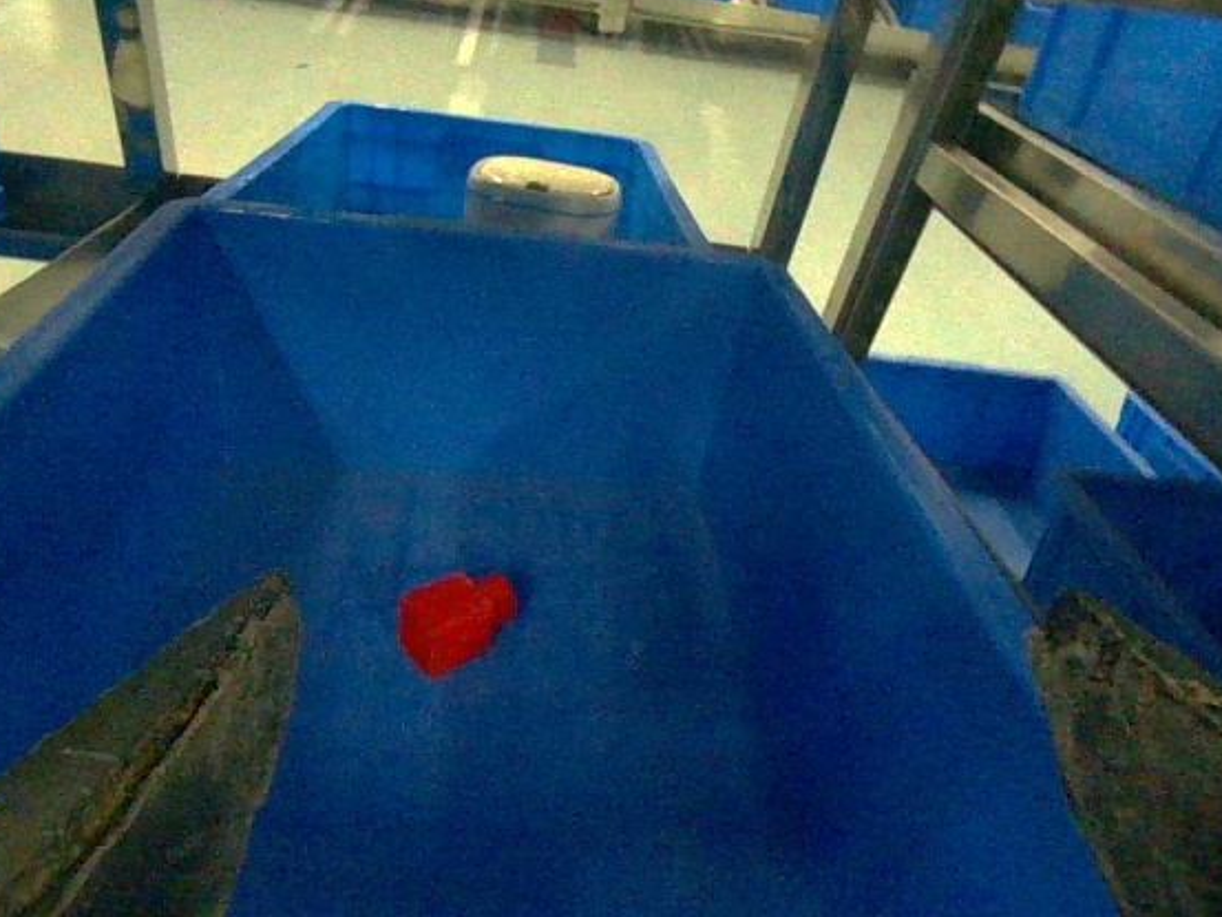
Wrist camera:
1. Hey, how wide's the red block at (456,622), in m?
Roughly 0.07 m.
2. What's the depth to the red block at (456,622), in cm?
Close to 44 cm.
